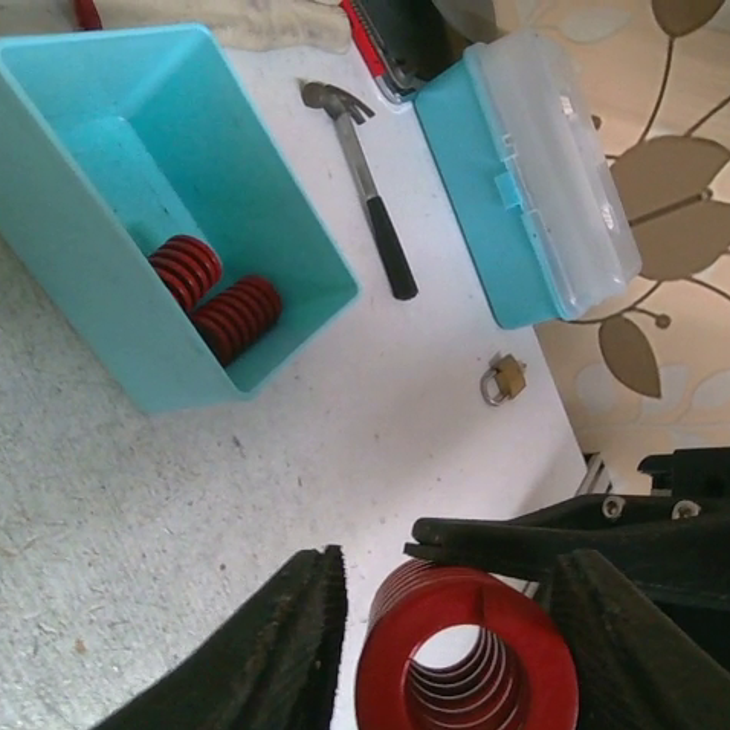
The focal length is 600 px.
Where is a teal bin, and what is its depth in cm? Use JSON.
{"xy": [107, 144], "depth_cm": 29.1}
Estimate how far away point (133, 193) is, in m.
0.298
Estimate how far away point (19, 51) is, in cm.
19.8
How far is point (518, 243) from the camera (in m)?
0.565
